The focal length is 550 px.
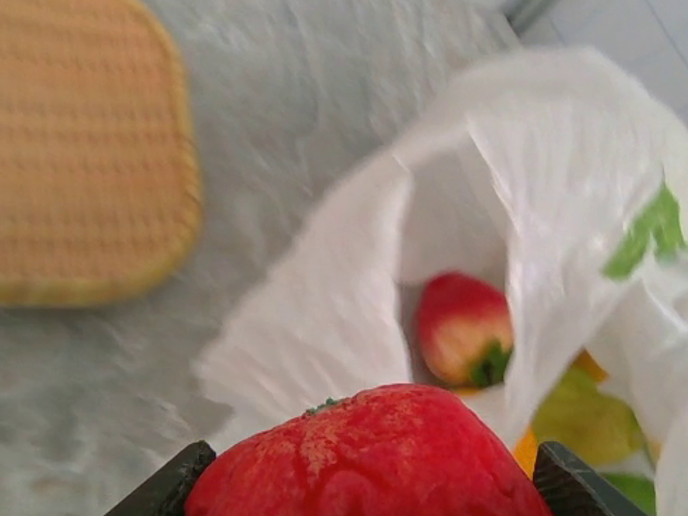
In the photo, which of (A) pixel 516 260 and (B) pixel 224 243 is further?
(B) pixel 224 243

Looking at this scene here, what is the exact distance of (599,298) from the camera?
0.591 ft

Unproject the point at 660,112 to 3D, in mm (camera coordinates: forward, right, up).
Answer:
(211, 124, 57)

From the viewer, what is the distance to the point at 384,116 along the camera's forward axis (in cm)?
43.5

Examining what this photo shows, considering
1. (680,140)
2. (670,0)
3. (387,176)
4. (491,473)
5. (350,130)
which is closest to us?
(491,473)

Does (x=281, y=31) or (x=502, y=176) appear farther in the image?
(x=281, y=31)

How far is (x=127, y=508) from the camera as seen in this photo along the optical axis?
0.232 ft

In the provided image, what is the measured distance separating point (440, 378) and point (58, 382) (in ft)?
0.63

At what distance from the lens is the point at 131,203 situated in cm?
26.1

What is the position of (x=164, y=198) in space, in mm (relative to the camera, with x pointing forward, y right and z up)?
(267, -85, 28)

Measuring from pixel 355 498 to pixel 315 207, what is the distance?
0.29m

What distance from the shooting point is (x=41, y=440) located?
0.689 ft

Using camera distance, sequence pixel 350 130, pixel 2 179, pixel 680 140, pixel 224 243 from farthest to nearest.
1. pixel 350 130
2. pixel 224 243
3. pixel 2 179
4. pixel 680 140

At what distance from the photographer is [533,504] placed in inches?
2.70

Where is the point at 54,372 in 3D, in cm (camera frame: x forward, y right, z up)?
(22.4, -11.6, -4.6)

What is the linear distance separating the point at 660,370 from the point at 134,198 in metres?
0.25

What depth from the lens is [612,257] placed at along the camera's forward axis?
18.5 cm

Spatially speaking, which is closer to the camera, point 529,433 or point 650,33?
point 529,433

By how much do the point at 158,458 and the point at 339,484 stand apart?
0.635 ft

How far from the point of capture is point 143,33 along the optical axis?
312 millimetres

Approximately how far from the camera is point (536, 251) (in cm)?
17.6

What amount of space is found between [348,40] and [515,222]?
33.8 centimetres

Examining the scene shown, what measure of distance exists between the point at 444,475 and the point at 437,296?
26.6cm
